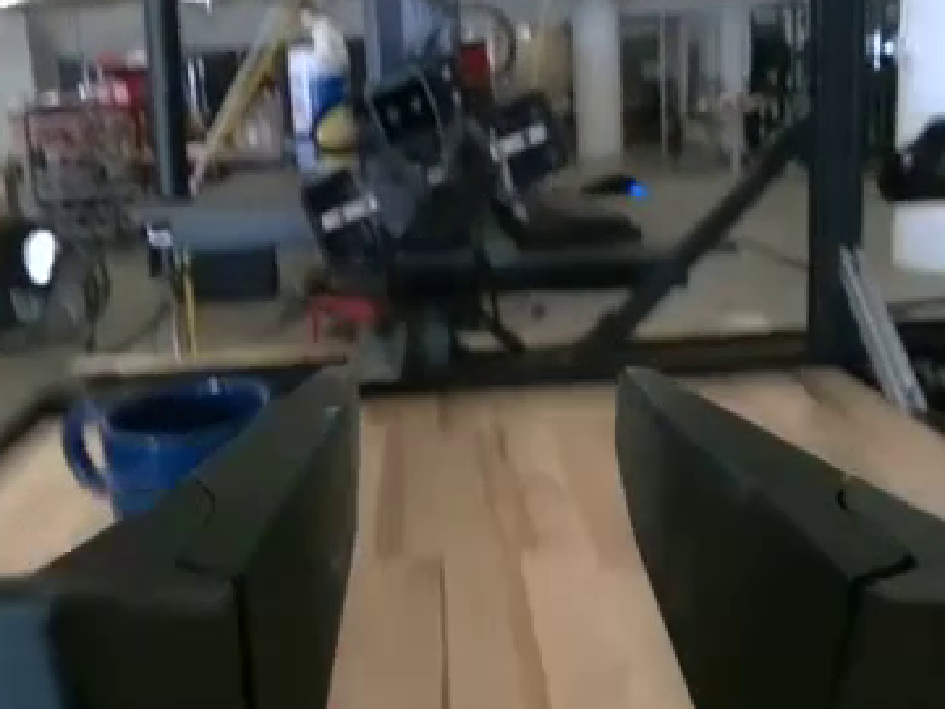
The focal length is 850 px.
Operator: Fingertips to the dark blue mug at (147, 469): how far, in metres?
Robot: approx. 0.389 metres
